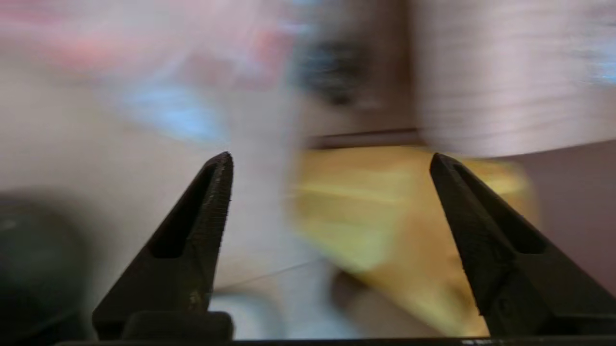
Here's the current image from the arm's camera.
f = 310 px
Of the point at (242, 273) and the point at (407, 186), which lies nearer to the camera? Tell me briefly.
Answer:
The point at (407, 186), I think.
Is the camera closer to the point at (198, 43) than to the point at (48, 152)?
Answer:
no
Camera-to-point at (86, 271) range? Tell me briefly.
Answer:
It's about 43.6 cm away.
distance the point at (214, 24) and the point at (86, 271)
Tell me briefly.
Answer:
About 42.1 cm apart.
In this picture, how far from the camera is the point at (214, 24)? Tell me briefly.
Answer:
Maybe 48.4 cm.
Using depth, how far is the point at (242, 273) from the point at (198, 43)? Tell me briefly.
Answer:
About 39.3 cm, straight-line.
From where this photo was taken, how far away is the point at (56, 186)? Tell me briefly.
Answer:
41.4 cm.
